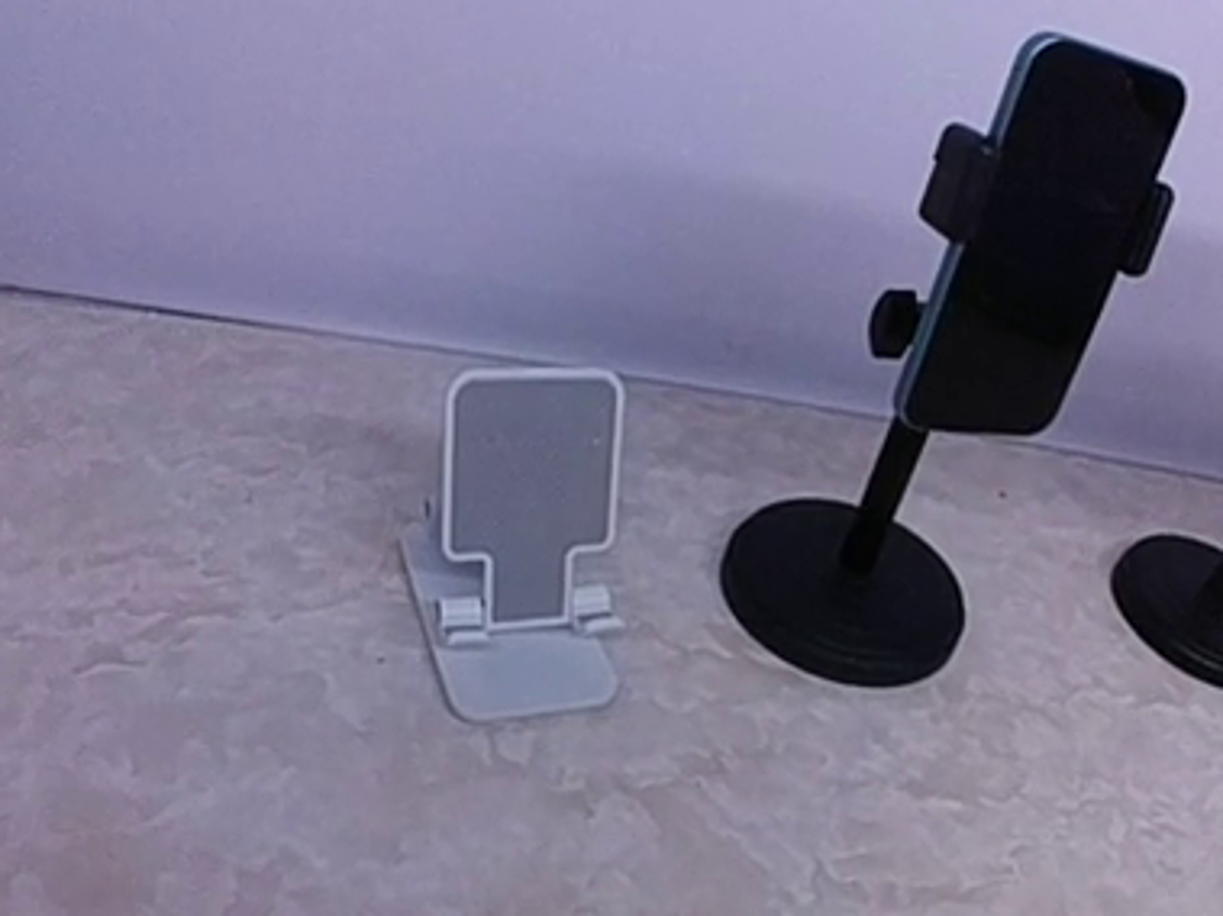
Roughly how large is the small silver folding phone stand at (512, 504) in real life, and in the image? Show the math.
Real size ≈ 12.7 cm
Edges: (509, 718), (515, 369)
Apparent size = √((515 - 509)² + (718 - 369)²) = 349 px
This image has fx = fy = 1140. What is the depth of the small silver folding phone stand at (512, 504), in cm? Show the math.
Depth = focal length · real size / apparent size = 1140 · 12.7 / 349 = 41.5 cm
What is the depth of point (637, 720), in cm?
42.5
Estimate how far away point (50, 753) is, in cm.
32.7
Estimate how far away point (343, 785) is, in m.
0.360
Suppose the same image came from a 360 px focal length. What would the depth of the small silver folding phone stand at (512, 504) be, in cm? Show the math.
Depth = focal length · real size / apparent size = 360 · 12.7 / 349 = 13.1 cm
